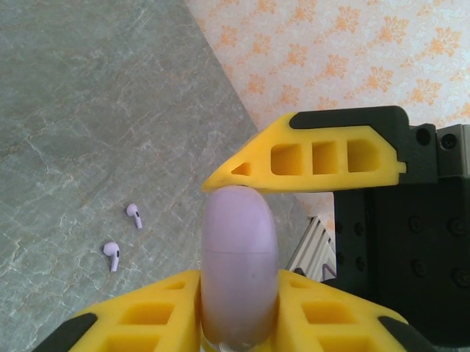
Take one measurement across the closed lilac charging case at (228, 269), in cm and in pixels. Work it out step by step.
True size ≈ 2.0 cm
Edge pixels: (200, 269), (277, 269)
Size in the image = 277 - 200 = 77 px
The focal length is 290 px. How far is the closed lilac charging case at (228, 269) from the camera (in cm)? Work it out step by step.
Depth = focal length · true size / size in the image = 290 · 2.0 / 77 = 7.5 cm
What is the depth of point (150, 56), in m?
0.523
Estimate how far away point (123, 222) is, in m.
0.360
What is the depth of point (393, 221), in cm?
11.8
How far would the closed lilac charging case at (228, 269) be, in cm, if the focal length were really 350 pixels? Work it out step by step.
Depth = focal length · true size / size in the image = 350 · 2.0 / 77 = 9.1 cm
